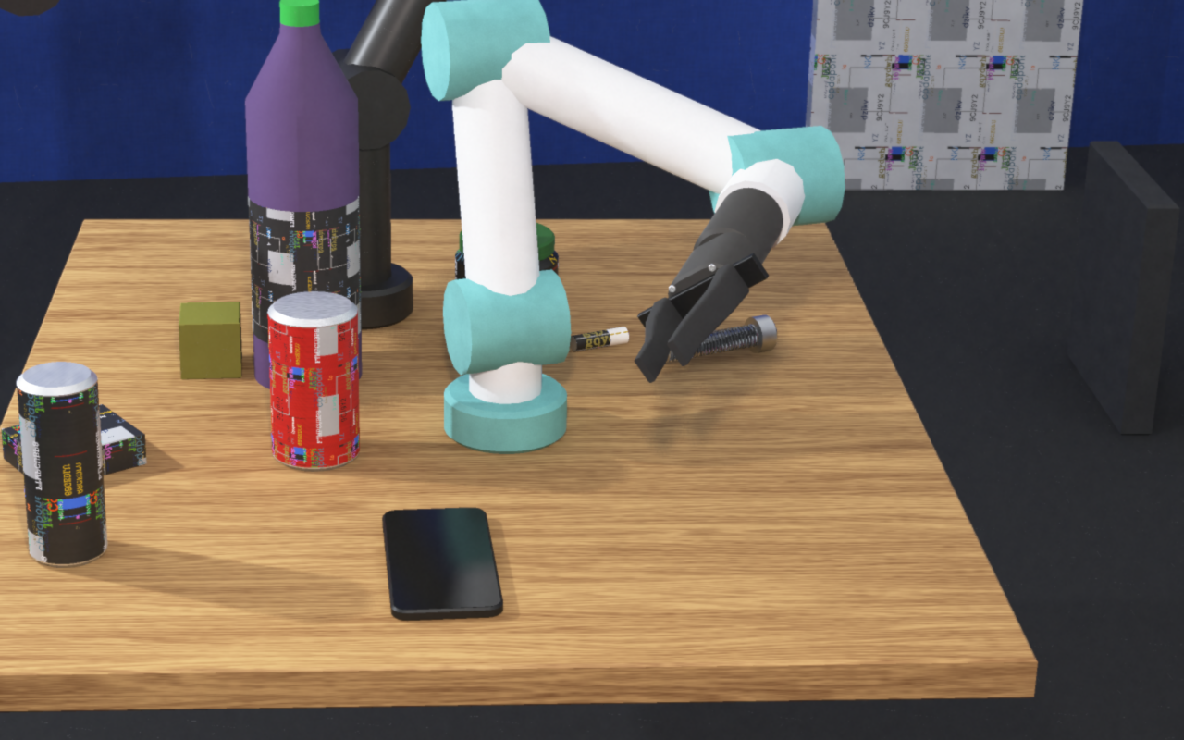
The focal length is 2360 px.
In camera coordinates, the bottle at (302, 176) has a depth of 183cm.
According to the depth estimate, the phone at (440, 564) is 162cm from the camera.
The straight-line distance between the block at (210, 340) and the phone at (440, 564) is 39cm.
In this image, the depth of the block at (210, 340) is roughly 191cm.
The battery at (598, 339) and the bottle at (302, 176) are 31cm apart.
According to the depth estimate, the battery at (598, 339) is 200cm from the camera.
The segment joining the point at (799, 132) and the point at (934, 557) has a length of 33cm.
